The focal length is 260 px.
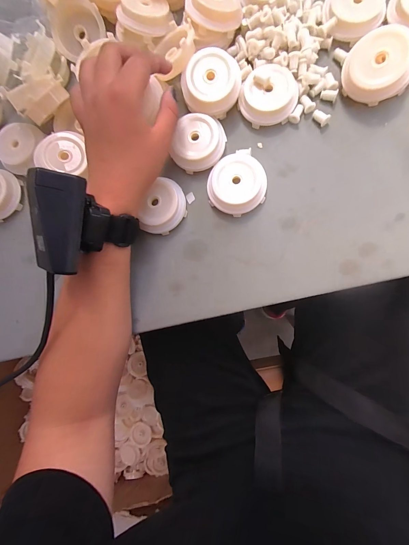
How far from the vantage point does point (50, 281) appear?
0.19m

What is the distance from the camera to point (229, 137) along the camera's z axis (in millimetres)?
272

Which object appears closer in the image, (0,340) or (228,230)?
(228,230)

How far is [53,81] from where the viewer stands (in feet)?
0.85

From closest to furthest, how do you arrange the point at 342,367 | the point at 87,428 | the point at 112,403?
1. the point at 87,428
2. the point at 112,403
3. the point at 342,367

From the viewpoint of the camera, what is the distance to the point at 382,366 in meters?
0.31

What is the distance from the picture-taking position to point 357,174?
0.822ft

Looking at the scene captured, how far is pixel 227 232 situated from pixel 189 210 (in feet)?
0.16

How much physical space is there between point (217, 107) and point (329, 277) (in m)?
0.20

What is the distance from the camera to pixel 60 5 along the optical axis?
0.28 metres

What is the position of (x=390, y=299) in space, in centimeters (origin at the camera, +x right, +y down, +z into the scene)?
(23.1, 3.3, 31.7)

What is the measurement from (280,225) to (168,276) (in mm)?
126

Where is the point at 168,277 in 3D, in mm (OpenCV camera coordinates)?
(-38, 5, 269)

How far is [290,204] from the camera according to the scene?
0.842 feet

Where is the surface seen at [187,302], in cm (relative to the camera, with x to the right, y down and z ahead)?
(-1.7, 3.1, 26.7)

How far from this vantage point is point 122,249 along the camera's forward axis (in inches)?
9.05

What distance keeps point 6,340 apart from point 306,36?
0.56 m

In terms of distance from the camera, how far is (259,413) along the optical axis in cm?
33.1

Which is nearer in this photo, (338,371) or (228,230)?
(228,230)

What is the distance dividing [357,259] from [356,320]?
4.52 inches

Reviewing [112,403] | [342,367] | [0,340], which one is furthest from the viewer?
[0,340]

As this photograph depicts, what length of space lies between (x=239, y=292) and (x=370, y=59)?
0.792ft

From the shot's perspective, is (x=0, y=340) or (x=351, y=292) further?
(x=0, y=340)
